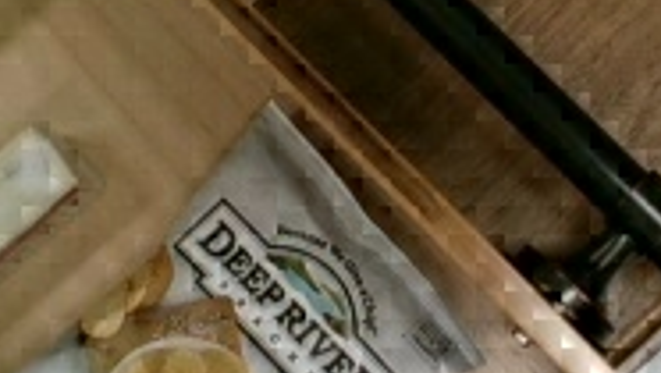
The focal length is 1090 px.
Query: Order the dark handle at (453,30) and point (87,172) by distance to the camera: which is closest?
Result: The dark handle at (453,30), by the look of it.
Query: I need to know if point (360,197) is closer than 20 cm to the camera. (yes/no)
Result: no
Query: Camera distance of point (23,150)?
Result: I'd estimate 43.8 cm.
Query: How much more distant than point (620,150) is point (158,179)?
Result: 8.0 cm behind.
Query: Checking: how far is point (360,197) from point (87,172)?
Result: That's roughly 11.7 cm.
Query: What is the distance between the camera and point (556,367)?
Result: The camera is 42.8 cm from point (556,367).
